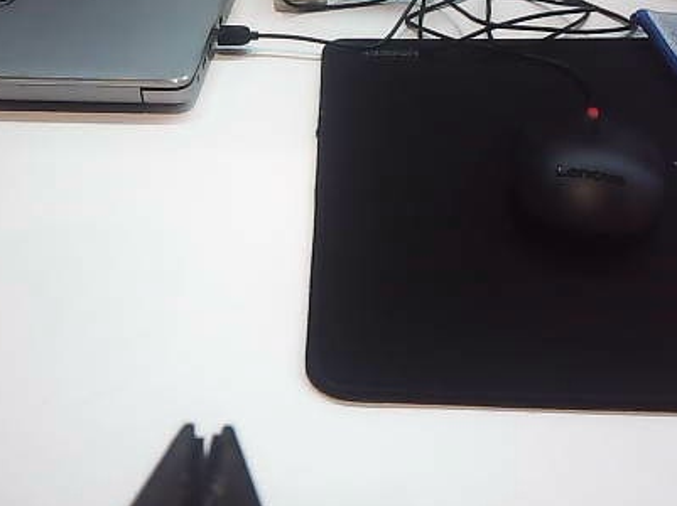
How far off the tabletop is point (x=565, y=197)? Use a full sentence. Relative to the tabletop, the height of point (x=565, y=197) is 0.022 metres.
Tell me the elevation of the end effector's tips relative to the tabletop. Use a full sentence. To bring its tips level with the tabletop, the hand must descend 0.132 metres.
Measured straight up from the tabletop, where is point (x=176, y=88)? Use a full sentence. Point (x=176, y=88) is 0.016 metres above the tabletop.
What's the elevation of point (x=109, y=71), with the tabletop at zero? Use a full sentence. Measured up from the tabletop, point (x=109, y=71) is at 0.022 metres.
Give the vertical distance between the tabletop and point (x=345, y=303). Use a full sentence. Point (x=345, y=303) is 0.000 metres above the tabletop.
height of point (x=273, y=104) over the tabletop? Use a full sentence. Point (x=273, y=104) is 0.000 metres above the tabletop.
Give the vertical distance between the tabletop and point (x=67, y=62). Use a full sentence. Point (x=67, y=62) is 0.022 metres above the tabletop.
